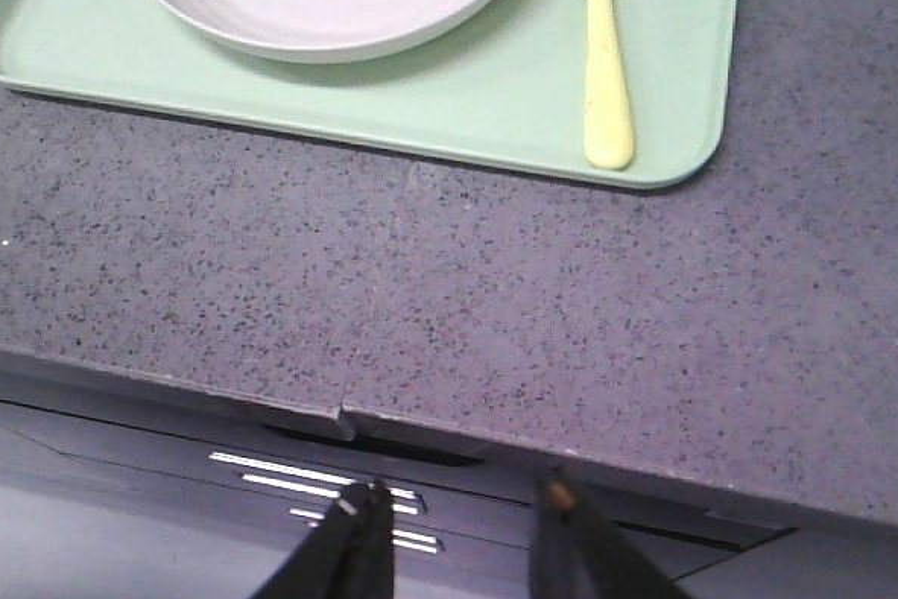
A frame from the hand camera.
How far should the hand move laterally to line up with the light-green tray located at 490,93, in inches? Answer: right: 0.7in
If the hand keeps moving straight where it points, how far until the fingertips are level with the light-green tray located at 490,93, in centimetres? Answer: 28.6cm
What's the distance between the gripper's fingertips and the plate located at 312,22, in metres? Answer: 0.339m
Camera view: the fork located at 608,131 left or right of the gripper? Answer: right
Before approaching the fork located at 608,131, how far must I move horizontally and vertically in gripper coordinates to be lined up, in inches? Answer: right: 2.8in, up: 1.3in
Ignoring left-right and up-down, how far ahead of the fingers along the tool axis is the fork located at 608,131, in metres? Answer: 0.260m
